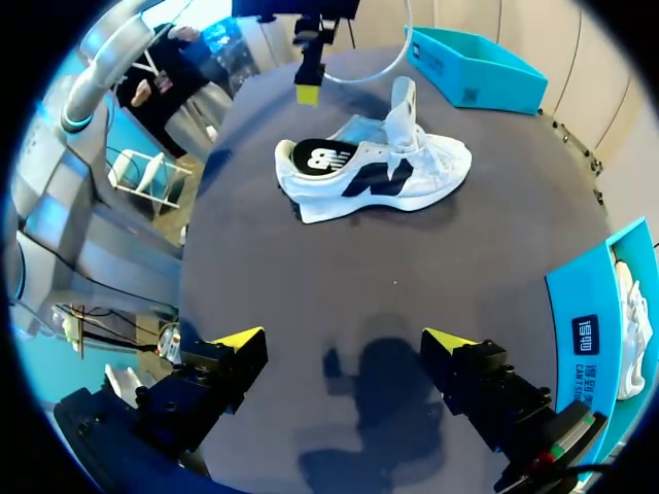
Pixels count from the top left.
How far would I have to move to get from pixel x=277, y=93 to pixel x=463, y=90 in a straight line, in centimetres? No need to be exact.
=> 54 centimetres
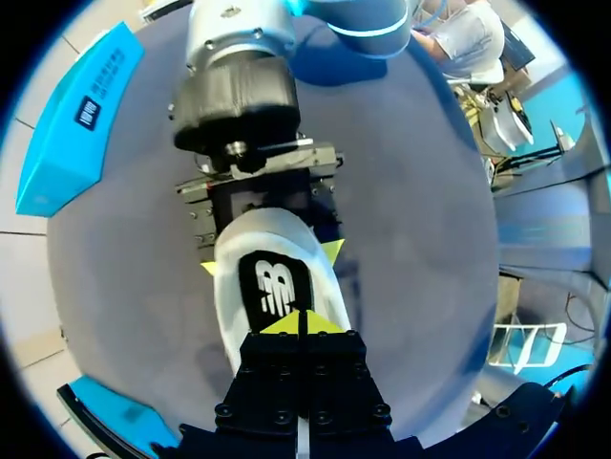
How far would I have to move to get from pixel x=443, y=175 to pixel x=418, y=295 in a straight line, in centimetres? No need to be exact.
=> 16 centimetres
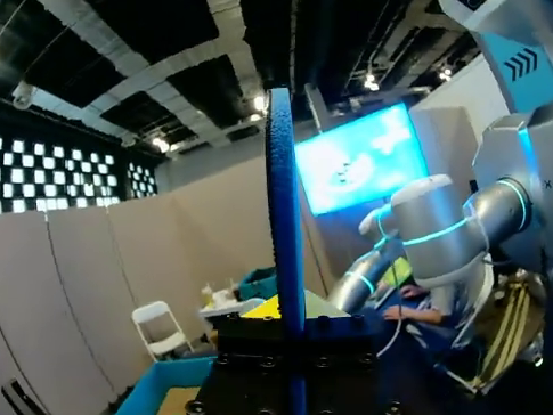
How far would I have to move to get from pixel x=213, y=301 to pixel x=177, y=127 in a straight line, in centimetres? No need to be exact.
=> 583 centimetres
